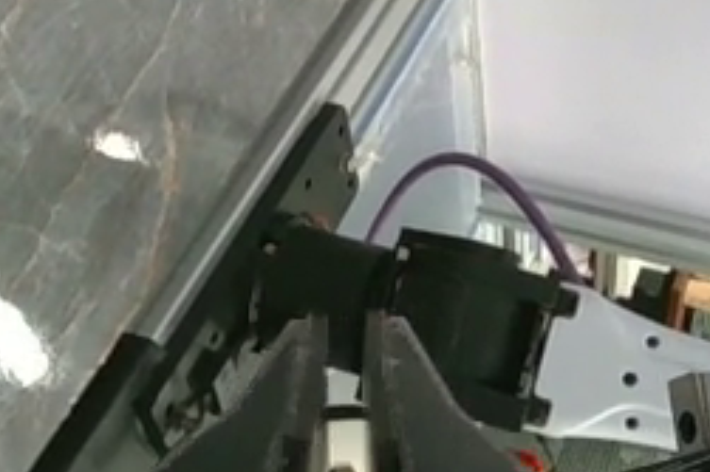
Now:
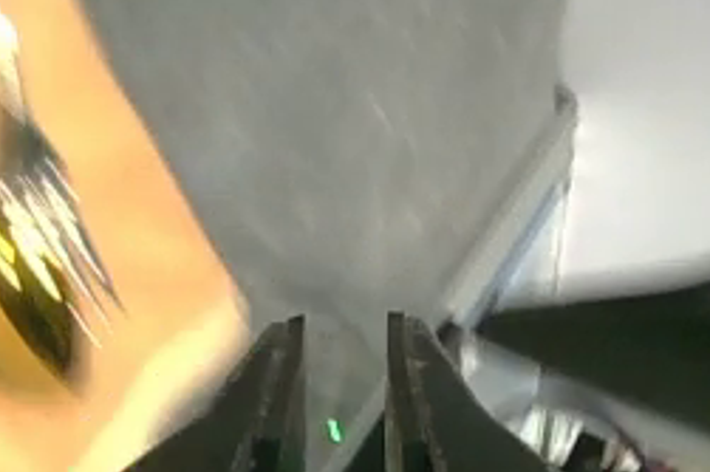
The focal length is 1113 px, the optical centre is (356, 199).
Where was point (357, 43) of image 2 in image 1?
out of view
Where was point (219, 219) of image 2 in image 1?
out of view
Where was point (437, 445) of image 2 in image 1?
on the gripper
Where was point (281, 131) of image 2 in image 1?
out of view
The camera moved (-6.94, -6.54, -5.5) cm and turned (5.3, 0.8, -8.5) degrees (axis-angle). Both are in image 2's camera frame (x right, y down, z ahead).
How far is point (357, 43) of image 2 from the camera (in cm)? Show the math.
Same point in image 1: out of view, so can't triangulate
Estimated depth ~ 42.0 cm
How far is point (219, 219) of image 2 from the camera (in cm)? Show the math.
Same point in image 1: out of view, so can't triangulate
Estimated depth ~ 36.5 cm
